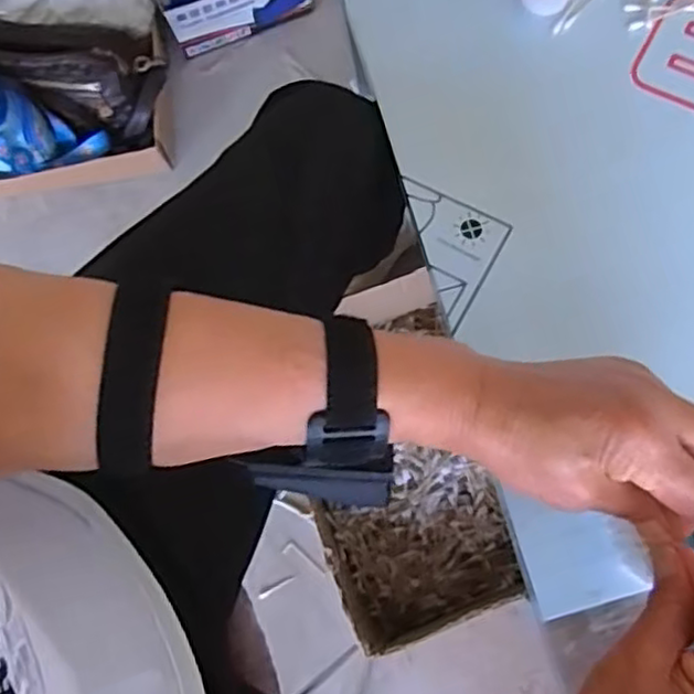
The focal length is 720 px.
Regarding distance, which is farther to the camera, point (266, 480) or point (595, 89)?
point (595, 89)

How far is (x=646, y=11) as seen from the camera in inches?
19.20

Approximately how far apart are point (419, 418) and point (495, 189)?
9.12 inches

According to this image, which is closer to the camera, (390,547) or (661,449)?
(661,449)

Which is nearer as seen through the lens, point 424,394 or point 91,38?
point 424,394

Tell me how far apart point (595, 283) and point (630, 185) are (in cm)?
7.1

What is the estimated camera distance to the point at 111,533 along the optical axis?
349 millimetres

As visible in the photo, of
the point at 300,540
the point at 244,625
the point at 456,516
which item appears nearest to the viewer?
the point at 244,625

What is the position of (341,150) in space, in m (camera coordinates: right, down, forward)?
(-0.003, -0.134, 0.489)

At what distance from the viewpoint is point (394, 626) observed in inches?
31.63

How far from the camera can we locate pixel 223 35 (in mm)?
1056

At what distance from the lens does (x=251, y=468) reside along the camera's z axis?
355 mm

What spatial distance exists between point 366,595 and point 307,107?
53.6 cm

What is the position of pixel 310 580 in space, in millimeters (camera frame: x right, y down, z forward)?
(-40, 270, 871)

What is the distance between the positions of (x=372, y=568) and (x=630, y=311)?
18.40 inches

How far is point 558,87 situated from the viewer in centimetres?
48.4

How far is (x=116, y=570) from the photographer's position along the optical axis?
1.089 feet

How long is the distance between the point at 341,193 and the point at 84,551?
275 mm

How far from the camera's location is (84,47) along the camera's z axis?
912mm

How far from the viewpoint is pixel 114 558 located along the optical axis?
33.7cm

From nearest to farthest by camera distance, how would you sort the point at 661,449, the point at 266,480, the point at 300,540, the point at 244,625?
the point at 661,449
the point at 266,480
the point at 244,625
the point at 300,540

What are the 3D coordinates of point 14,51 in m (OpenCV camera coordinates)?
(-0.414, -0.371, 0.916)

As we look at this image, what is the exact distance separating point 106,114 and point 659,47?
73.8cm
